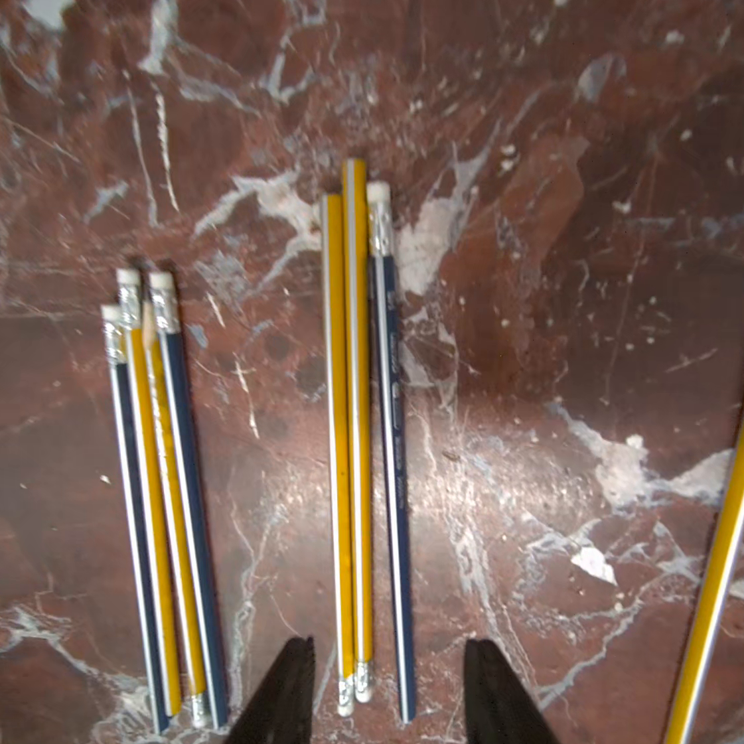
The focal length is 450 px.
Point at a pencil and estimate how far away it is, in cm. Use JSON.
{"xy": [160, 280], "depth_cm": 15.5}
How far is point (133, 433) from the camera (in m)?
0.175
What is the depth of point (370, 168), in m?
0.137
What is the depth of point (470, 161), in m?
0.131
